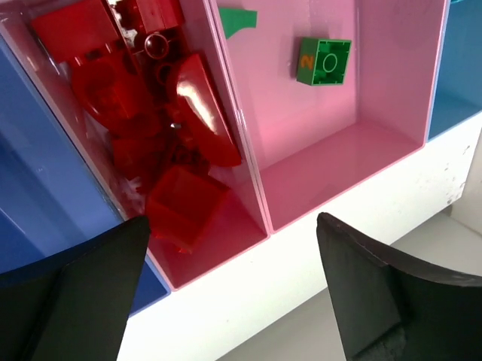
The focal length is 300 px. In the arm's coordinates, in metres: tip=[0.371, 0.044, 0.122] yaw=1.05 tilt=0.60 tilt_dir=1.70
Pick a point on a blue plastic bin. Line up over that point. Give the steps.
Blue plastic bin: at (56, 207)
Spot straight below the gripper: (213, 199)
Offset right in the picture ≈ -0.086 m
Offset up in the picture ≈ -0.021 m
Picture right, in the arm's axes = (cos(yaw), sin(yaw)) = (cos(1.05), sin(1.05)) = (0.498, 0.867)
Picture up, in the arm's axes = (-sin(yaw), cos(yaw)) = (-0.867, 0.498)
Move = offset right · picture right + offset up · picture up = -0.086 · (0.498, 0.867) + (-0.021) · (-0.867, 0.498) = (-0.025, -0.085) m
Target = tip + move = (0.371, 0.044) + (-0.025, -0.085) = (0.346, -0.041) m
Length of the move = √((-0.025)² + (-0.085)²) = 0.089 m
Lined up to begin with (within 0.02 m)? 0.089 ≥ 0.02, so no
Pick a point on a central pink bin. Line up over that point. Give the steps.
Central pink bin: at (320, 139)
Spot straight below the gripper: (213, 199)
Offset right in the picture ≈ 0.135 m
Offset up in the picture ≈ -0.014 m, after correcting for the viewing angle (in raw pixels, the point is above the landing spot)
Picture right, in the arm's axes = (cos(yaw), sin(yaw)) = (cos(1.05), sin(1.05)) = (0.498, 0.867)
Picture up, in the arm's axes = (-sin(yaw), cos(yaw)) = (-0.867, 0.498)
Move = offset right · picture right + offset up · picture up = 0.135 · (0.498, 0.867) + (-0.014) · (-0.867, 0.498) = (0.079, 0.110) m
Target = tip + move = (0.371, 0.044) + (0.079, 0.110) = (0.450, 0.154) m
Length of the move = √(0.079² + 0.110²) = 0.135 m
Lined up to begin with (within 0.02 m)? 0.135 ≥ 0.02, so no
